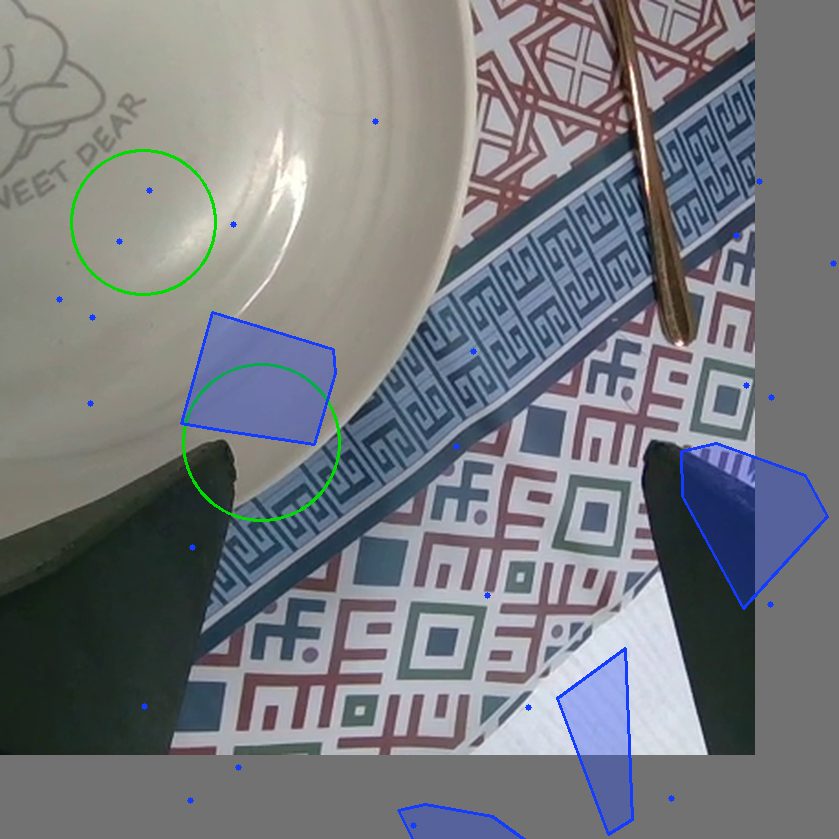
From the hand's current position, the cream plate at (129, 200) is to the left.
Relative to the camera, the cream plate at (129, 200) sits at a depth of 6.4 in.
